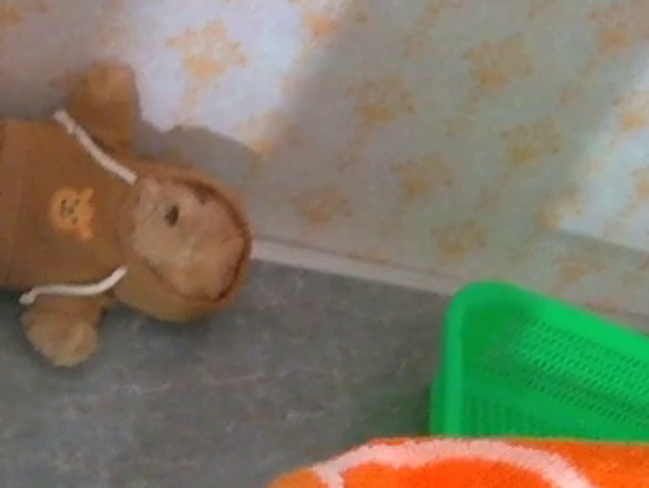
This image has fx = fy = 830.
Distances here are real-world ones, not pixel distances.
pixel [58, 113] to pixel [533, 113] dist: 0.376 metres.
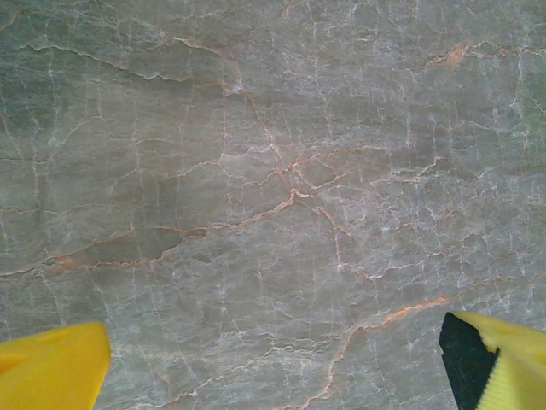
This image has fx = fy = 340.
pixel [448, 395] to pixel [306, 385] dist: 0.111 metres.
